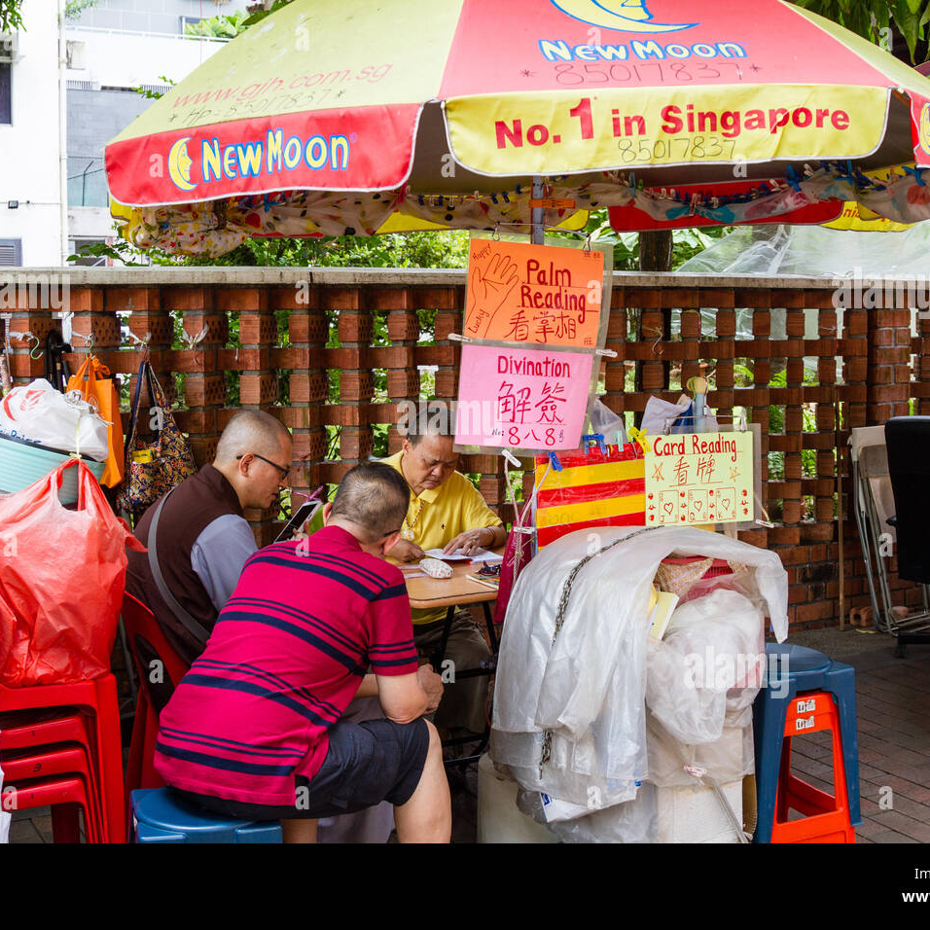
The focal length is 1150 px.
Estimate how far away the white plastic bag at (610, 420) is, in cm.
404.3
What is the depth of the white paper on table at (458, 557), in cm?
444.9
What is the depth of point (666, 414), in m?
4.234
